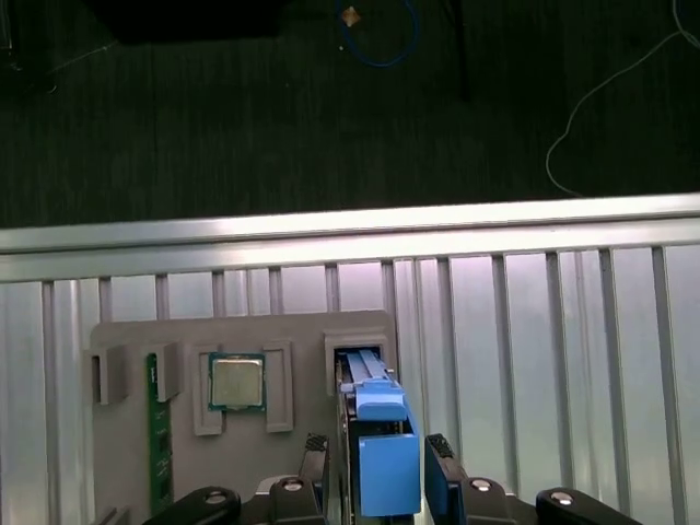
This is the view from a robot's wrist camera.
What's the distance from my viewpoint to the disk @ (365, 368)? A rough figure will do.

212 millimeters.

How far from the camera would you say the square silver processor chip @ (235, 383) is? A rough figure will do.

279 millimeters.

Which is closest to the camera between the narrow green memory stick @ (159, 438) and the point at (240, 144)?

The narrow green memory stick @ (159, 438).

